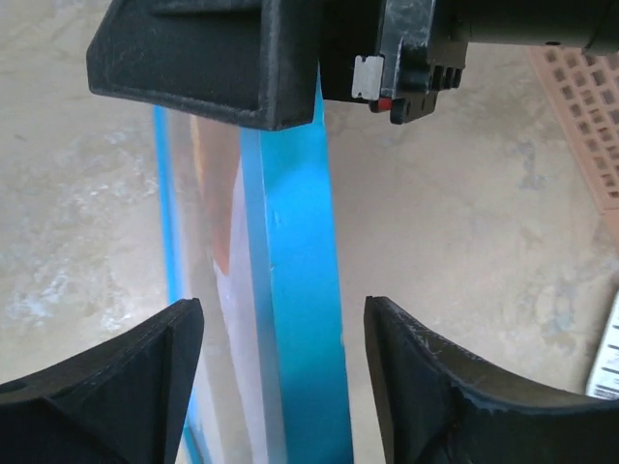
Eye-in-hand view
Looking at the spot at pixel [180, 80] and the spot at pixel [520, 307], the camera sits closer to the spot at pixel [180, 80].
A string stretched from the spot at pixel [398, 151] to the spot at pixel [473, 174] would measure 3.4 inches.
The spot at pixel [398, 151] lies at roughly 17.5 inches from the camera.
